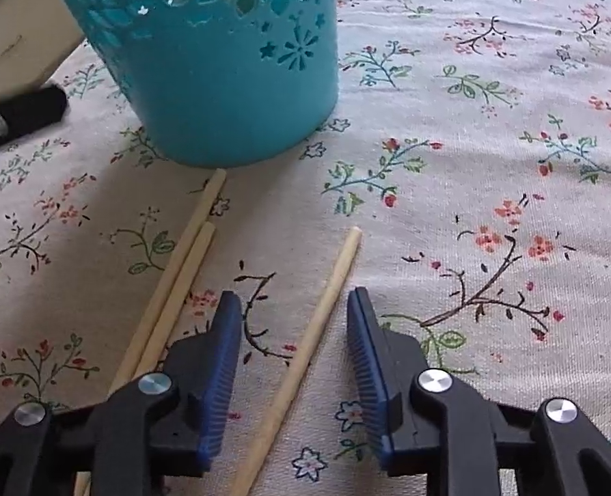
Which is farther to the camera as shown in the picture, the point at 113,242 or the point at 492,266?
the point at 113,242

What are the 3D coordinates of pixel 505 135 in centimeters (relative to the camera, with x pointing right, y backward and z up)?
(8.7, -16.3, 4.7)

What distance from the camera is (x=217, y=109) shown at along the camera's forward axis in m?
0.15

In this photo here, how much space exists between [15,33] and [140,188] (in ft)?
4.16

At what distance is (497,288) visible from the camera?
12.7cm

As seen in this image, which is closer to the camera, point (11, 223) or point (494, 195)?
point (494, 195)

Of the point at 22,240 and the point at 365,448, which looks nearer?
the point at 365,448

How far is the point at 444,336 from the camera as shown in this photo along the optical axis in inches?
4.73

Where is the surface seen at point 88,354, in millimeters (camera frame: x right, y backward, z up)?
(-78, -135, -41)

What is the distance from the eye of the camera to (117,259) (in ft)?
0.52

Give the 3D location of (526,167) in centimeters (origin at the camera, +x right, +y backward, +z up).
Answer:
(9.0, -15.1, 3.1)

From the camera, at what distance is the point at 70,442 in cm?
6.8

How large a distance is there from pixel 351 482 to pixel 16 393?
0.12 meters

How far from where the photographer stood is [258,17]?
0.408ft

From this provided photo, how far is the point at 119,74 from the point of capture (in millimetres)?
143

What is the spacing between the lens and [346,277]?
14.0 cm

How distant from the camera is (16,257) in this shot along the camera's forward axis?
0.548 feet

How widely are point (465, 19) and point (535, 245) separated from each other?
16.9 centimetres

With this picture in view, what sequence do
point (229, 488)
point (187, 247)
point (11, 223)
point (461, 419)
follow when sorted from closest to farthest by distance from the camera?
point (461, 419) < point (229, 488) < point (187, 247) < point (11, 223)

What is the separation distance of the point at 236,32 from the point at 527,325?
0.13 meters

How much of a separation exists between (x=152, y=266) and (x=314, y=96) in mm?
97

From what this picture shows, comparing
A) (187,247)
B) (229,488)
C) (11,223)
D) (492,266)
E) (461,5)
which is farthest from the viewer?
(461,5)

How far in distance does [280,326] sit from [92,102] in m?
0.20
